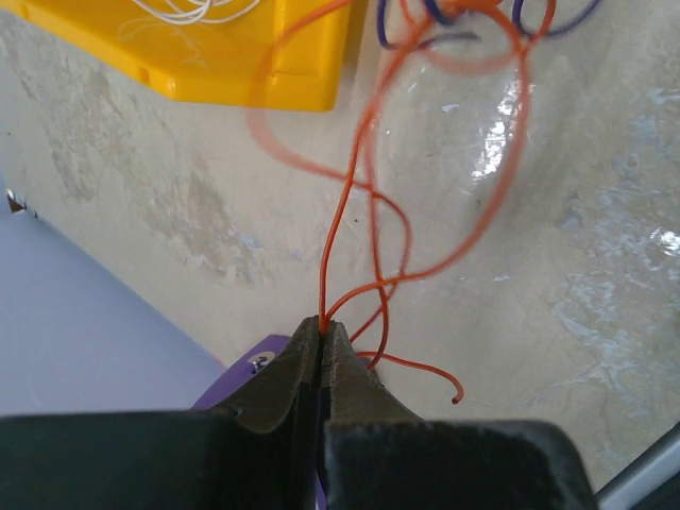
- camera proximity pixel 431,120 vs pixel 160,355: pixel 431,120
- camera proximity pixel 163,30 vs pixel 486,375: pixel 163,30
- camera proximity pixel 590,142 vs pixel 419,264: pixel 590,142
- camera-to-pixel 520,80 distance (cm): 15.9
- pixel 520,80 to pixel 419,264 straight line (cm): 9.9
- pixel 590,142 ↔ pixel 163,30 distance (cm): 19.3
